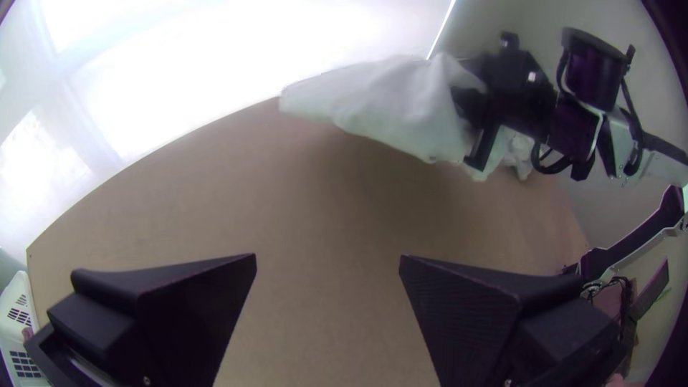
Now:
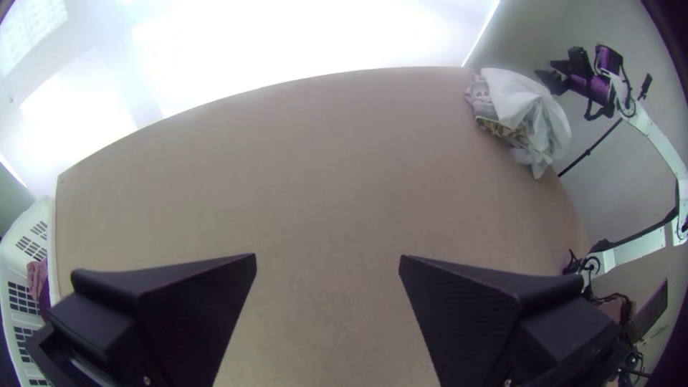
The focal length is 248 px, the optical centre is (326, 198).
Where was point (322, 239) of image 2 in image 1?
[277, 310]
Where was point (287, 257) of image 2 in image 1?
[243, 333]
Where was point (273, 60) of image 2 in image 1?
[217, 84]
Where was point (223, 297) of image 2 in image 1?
on the gripper
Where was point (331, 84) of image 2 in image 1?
[275, 110]
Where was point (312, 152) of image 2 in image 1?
[256, 205]
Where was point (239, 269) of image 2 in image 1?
on the gripper
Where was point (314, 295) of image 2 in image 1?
[278, 369]
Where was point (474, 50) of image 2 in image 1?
[440, 36]
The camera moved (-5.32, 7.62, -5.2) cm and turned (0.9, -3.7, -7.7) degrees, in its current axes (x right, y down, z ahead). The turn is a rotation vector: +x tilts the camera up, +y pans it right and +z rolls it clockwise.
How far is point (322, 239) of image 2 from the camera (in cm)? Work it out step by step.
Same point in image 1: (277, 310)
Lens distortion: too large to triangulate
Depth ≈ 32.6 cm
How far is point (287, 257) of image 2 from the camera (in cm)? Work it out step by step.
Same point in image 1: (243, 333)
Lens distortion: too large to triangulate
Depth ≈ 30.8 cm
